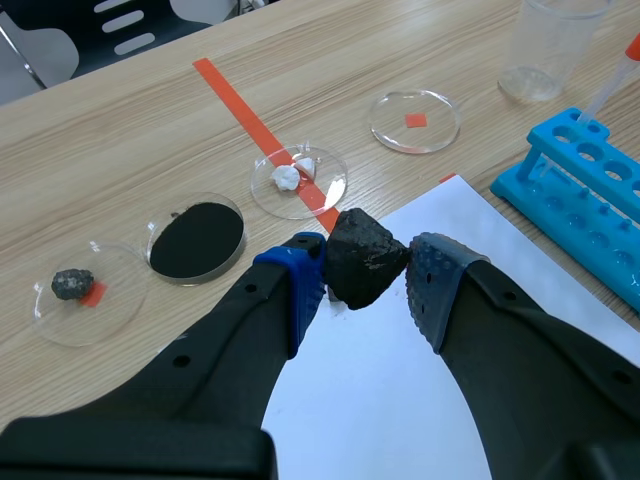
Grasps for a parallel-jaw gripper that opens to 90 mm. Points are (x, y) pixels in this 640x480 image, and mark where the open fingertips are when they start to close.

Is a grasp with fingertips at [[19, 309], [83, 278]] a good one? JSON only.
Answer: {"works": false, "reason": "finger_hits_object"}

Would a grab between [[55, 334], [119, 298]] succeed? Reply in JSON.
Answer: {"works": false, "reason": "misses"}

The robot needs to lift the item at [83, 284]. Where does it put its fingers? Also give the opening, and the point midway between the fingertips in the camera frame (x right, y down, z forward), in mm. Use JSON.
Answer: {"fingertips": [[77, 267], [79, 311]], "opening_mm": 43, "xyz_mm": [-198, 33, 315]}

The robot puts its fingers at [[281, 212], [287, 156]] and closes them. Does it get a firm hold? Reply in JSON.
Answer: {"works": true}

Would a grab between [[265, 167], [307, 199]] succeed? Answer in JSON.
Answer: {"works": true}

